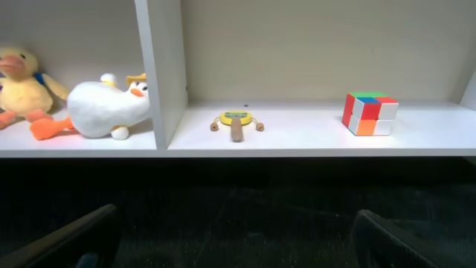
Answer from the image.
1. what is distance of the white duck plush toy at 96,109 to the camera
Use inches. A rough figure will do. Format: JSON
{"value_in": 13}
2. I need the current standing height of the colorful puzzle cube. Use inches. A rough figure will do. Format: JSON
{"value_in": 2}
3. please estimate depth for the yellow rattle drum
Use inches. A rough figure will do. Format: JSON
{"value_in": 15}
